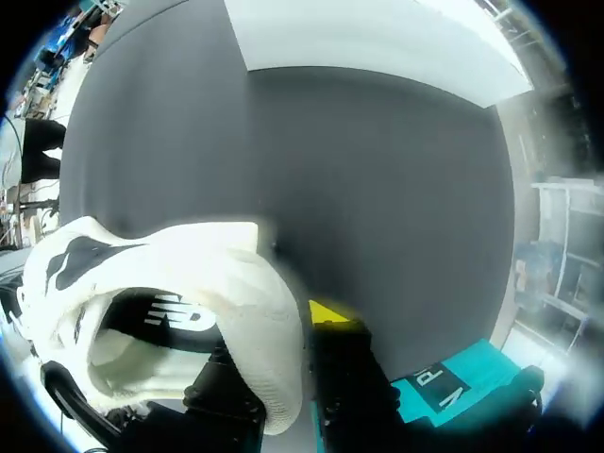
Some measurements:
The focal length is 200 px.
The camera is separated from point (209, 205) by 0.147 meters.
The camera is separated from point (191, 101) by 0.135 meters.
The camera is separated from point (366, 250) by 0.153 meters.
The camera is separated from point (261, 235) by 0.151 meters.
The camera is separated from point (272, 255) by 0.153 meters.
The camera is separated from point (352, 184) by 0.147 meters.
